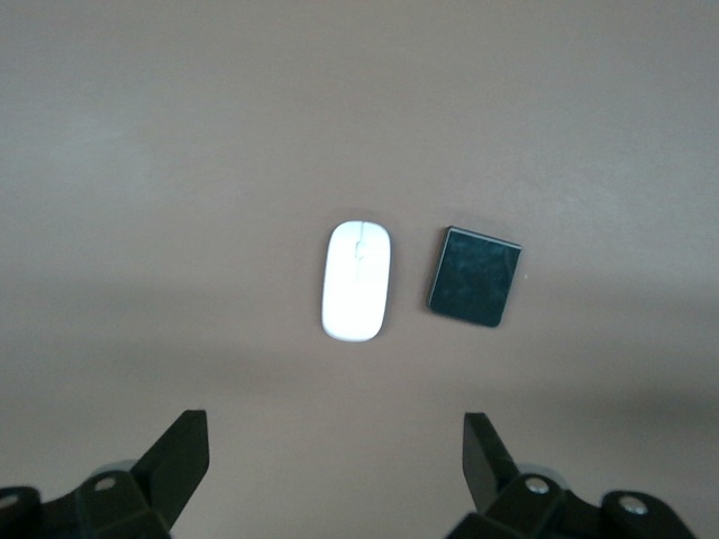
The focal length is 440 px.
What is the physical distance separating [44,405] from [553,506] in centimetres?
48.4

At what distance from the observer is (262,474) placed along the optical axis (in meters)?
0.429

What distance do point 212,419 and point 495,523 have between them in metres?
0.387

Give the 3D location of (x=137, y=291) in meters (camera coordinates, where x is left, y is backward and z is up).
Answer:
(0.216, -0.415, -0.016)

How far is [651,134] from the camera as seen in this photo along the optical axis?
0.410 meters

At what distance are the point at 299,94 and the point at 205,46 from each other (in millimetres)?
98

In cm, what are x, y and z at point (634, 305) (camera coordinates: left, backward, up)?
(-26.4, -42.1, -3.1)

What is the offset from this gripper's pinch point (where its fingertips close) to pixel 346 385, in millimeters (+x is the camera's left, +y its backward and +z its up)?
(6, -260, -46)

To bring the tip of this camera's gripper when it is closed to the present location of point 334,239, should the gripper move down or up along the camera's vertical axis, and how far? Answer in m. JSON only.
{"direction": "up", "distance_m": 0.094}

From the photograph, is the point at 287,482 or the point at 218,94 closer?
the point at 218,94

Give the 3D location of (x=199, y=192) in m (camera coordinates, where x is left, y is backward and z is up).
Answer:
(0.154, -0.409, 0.077)

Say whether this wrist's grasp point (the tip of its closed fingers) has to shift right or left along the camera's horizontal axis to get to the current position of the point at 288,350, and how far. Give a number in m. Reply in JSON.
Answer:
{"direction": "left", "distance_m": 0.062}

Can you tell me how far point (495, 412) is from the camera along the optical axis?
1.401 ft

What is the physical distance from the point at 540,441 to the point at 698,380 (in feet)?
0.548

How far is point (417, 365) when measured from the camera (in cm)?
42.3

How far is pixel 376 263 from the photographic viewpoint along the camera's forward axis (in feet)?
1.289

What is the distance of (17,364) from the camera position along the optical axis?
41.8 cm

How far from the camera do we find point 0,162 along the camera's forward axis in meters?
0.405

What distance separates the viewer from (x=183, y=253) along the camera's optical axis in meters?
0.413

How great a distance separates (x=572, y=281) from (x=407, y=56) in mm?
265

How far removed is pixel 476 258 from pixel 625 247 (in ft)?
0.488

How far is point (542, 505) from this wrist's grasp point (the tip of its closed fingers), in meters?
0.083

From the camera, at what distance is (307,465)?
42.9 centimetres
